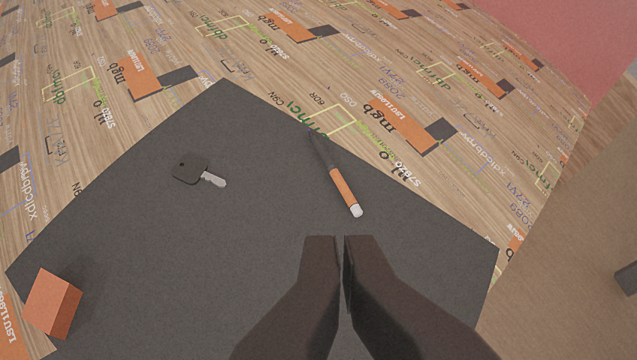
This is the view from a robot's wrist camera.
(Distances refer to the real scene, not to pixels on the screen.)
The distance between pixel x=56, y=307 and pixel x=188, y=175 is 14.3 cm.
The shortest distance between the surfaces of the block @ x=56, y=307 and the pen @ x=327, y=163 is 21.4 cm.
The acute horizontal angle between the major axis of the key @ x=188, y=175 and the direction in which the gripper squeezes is 21 deg.
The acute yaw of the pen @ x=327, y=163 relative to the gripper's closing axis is 65 deg.
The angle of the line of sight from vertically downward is 36 deg.
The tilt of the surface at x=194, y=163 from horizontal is 0 deg.
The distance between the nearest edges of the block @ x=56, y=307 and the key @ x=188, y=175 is 11.6 cm.
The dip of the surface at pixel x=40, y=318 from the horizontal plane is 0 deg.
